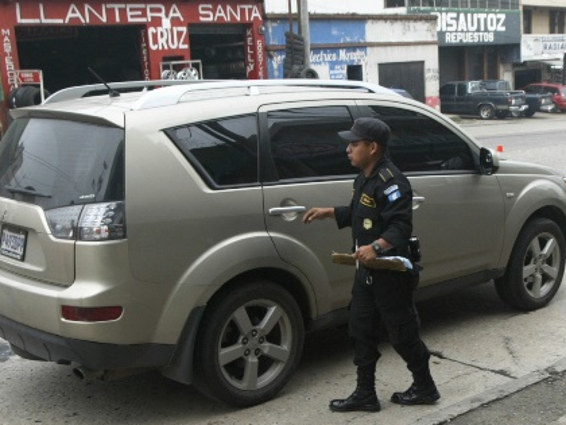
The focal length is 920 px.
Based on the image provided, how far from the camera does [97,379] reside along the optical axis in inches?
200

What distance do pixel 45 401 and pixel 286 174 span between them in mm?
1885

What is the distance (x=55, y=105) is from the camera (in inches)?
211

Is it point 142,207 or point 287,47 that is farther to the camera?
point 287,47

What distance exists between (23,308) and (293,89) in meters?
2.04

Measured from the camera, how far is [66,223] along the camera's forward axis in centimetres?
472

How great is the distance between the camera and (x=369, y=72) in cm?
3951

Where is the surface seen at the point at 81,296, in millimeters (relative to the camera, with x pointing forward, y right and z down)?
(4591, -975, 412)

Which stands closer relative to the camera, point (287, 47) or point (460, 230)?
point (460, 230)

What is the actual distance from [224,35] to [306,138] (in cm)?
2778

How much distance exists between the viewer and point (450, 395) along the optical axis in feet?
16.8

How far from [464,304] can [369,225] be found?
264 cm

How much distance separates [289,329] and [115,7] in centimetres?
2490

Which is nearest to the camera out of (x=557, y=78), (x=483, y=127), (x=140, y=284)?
(x=140, y=284)

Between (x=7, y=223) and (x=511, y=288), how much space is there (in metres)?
3.55

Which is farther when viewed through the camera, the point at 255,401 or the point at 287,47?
the point at 287,47

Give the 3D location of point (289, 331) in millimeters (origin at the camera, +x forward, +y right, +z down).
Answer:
(5239, 39, 679)

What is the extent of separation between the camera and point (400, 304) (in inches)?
189

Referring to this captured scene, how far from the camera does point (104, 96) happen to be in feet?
18.1

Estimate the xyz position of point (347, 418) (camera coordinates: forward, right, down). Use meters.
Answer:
(4.88, 0.35, 1.11)

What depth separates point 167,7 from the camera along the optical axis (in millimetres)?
29904

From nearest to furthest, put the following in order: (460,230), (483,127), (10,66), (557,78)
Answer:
1. (460,230)
2. (10,66)
3. (483,127)
4. (557,78)

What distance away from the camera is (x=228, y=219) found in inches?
195
